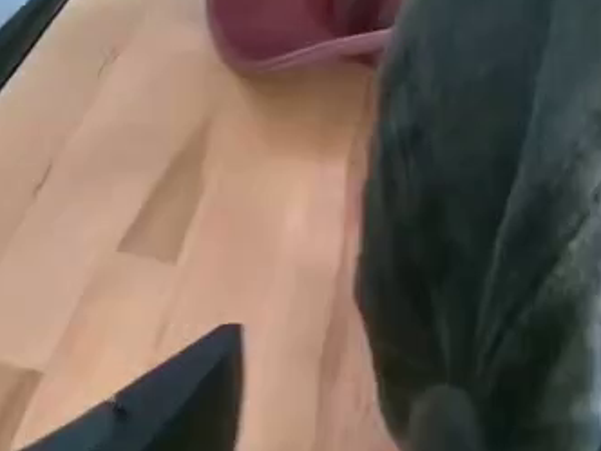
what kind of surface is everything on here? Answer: it's a light wooden surface made of joined strips or planks.
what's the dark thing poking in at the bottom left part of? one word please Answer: gripper
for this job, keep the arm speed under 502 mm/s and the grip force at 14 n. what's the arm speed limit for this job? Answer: the arm speed has to stay under 502 mm/s.
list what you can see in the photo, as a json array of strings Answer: ["dark greenish-grey soft-looking object", "maroon-pink object with a curved rim", "dark gripper fingers", "light wooden surface"]
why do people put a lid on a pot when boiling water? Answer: the lid keeps the heat in so the water boils faster.
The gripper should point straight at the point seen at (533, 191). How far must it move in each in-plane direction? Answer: Right: 1.6 cm, up: 3.7 cm
